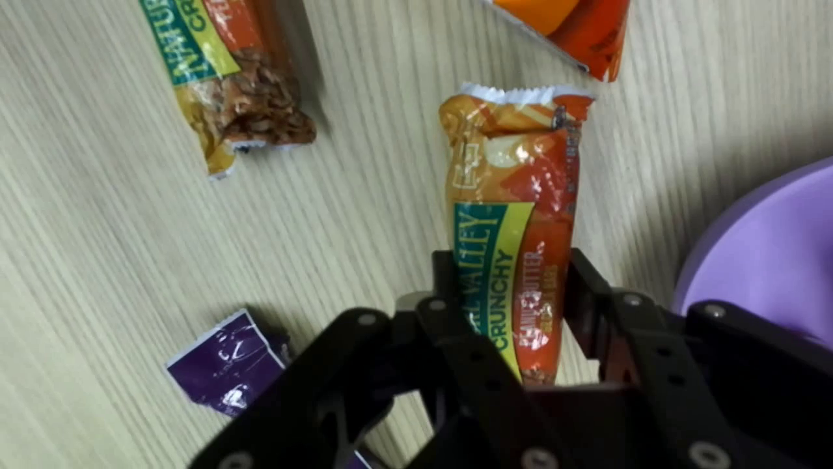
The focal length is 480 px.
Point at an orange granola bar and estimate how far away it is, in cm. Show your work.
Pixel: (504, 176)
Endpoints: (450, 222), (571, 238)
Size in the image = sqrt((571 - 450)^2 + (238 - 222)^2) = 122 px
Actual size: about 3.9 cm
Distance = focal length * actual size / size in the image = 480 * 3.9 / 122 = 15.3 cm
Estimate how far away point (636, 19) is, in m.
0.18
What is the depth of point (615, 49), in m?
0.16
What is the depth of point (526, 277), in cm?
15.5
